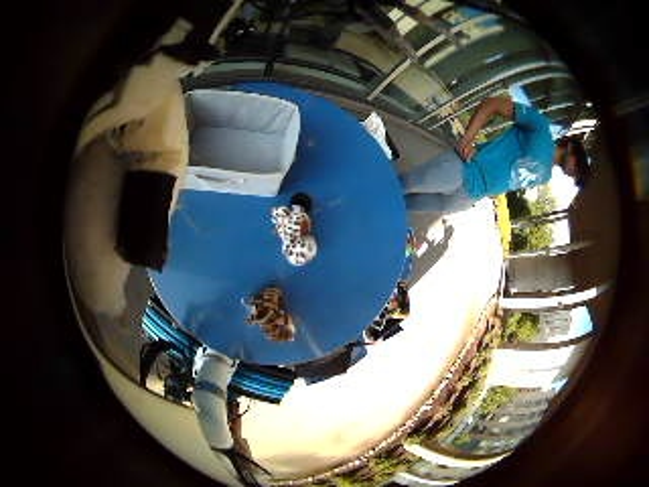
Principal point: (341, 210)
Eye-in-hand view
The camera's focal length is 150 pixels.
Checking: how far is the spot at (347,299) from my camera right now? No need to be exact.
Approximately 51 cm.
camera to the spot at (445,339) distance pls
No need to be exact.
Approximately 238 cm.
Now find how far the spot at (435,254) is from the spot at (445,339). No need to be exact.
Approximately 215 cm.
